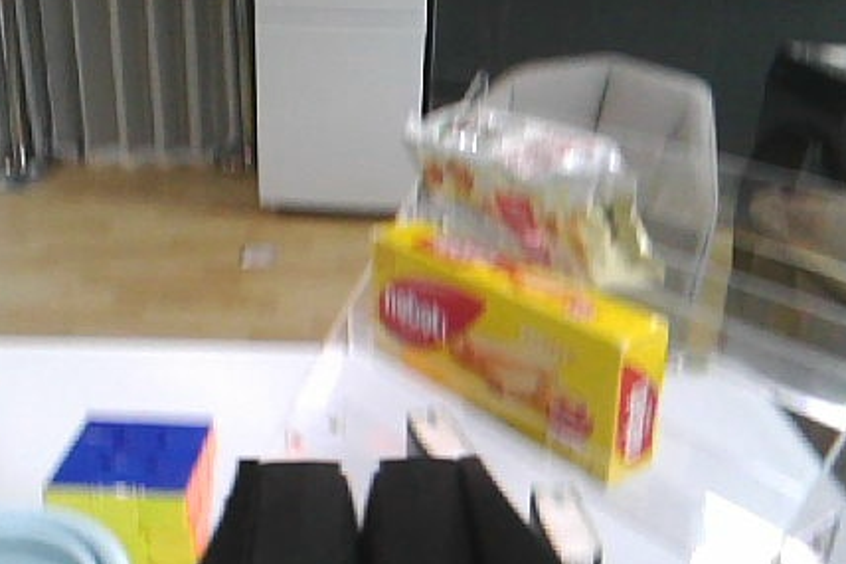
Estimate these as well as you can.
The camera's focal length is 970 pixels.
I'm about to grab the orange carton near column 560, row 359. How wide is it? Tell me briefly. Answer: Looks like 8.5 centimeters.
